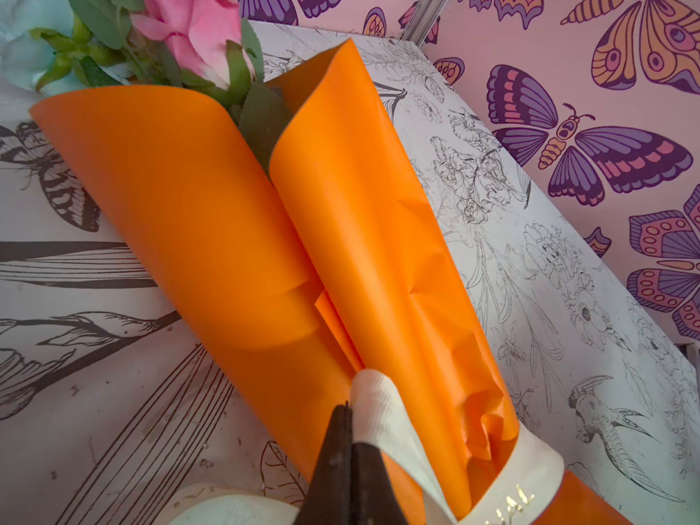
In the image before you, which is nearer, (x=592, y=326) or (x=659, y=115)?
(x=592, y=326)

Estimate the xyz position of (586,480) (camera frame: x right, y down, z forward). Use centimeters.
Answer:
(20.1, 17.3, 25.4)

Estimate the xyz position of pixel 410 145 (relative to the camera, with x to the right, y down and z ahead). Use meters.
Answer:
(0.078, -0.144, 0.382)

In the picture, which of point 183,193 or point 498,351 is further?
point 498,351

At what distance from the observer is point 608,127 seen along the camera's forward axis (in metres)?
0.473

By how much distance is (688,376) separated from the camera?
1.434 feet

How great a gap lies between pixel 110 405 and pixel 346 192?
146 millimetres

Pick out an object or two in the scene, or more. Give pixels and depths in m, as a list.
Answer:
- ribbon (382, 421): 0.081 m

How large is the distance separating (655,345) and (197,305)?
1.997 ft

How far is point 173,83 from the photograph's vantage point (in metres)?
0.164

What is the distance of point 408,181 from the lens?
14.9 cm

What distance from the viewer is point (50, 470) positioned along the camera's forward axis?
123mm

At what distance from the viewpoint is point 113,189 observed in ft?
0.422

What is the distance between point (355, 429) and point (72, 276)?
0.169 meters

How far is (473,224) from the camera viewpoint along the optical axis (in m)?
0.362

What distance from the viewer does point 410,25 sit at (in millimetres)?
585

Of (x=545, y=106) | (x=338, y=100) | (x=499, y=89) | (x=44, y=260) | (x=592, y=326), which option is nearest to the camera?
(x=338, y=100)

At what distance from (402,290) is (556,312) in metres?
0.328
